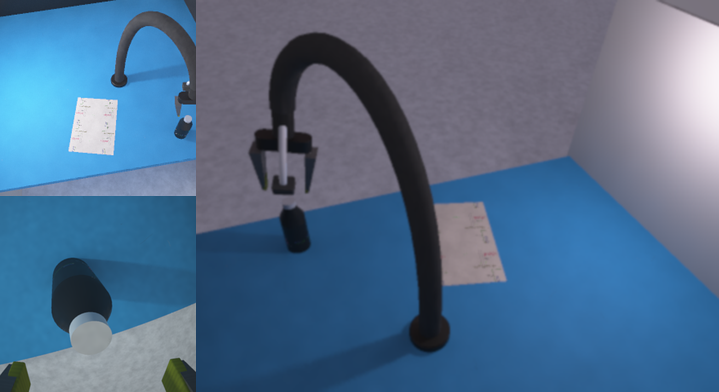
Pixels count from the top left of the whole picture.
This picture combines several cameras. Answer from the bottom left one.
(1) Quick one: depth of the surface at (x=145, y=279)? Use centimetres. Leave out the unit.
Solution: 29.3
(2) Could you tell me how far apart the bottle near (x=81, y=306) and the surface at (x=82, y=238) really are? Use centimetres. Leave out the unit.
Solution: 14.0
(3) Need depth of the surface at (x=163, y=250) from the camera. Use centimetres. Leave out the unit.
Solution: 28.0
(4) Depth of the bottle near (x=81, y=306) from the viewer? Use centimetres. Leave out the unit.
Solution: 13.8
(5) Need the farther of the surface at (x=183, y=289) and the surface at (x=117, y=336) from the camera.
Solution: surface at (x=117, y=336)
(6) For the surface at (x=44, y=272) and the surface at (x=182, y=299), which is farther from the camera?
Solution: surface at (x=182, y=299)
